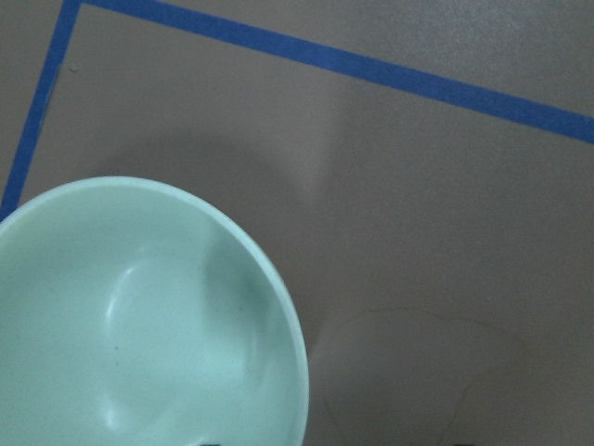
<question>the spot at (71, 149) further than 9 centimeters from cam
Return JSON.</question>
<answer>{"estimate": true}</answer>
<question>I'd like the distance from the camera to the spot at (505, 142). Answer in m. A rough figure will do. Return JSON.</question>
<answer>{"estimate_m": 0.18}</answer>
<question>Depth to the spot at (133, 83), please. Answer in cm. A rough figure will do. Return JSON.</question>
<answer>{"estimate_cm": 20}</answer>
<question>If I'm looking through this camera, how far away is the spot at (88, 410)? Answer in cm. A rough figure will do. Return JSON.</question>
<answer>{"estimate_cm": 18}</answer>
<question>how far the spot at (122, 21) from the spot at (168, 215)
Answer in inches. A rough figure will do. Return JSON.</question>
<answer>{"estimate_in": 4}</answer>
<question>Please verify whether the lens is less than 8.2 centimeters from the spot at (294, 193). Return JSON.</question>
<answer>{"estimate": false}</answer>
